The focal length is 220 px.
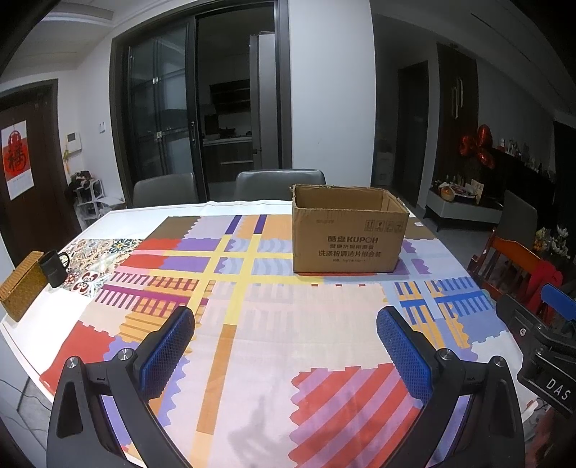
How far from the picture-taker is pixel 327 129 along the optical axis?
136.3 centimetres

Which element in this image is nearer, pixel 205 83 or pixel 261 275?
pixel 261 275

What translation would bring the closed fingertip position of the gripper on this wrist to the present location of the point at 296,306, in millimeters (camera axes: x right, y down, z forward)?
(22, 79, 266)

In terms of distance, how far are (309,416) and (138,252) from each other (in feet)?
2.029

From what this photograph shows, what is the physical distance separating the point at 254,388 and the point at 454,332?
365 mm

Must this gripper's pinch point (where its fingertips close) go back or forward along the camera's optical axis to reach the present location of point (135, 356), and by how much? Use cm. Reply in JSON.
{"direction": "back", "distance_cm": 6.8}

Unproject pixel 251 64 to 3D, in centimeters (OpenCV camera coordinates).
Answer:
(-27.0, -142.3, 131.2)

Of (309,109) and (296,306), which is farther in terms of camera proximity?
(309,109)

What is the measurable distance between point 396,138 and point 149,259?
383.8 centimetres

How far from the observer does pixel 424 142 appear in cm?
223.7

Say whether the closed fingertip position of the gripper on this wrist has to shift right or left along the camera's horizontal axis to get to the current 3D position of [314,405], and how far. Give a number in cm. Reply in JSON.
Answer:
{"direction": "right", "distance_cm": 4.0}

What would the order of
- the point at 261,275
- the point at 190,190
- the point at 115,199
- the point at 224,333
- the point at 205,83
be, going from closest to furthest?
the point at 224,333 → the point at 261,275 → the point at 190,190 → the point at 115,199 → the point at 205,83

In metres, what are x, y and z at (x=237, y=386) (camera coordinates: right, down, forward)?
(-0.067, 0.200, 0.263)

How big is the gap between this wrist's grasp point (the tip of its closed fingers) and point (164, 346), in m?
0.075

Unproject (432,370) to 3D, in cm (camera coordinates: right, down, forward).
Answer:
(5.2, 4.5, 5.6)

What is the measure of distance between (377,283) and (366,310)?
0.086m

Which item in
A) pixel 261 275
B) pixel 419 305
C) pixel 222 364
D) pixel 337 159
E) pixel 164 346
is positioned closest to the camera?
pixel 164 346

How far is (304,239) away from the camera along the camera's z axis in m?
0.428

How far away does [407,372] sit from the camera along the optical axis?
7.0 centimetres

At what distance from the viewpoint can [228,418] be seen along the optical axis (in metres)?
0.219

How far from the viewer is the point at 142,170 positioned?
1.665 m

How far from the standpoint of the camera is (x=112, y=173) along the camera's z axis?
154.1cm

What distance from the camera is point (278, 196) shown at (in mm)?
880

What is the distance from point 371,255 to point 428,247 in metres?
0.260

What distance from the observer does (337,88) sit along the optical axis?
1.193m

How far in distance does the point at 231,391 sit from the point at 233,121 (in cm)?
387.1

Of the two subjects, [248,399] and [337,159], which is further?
[337,159]
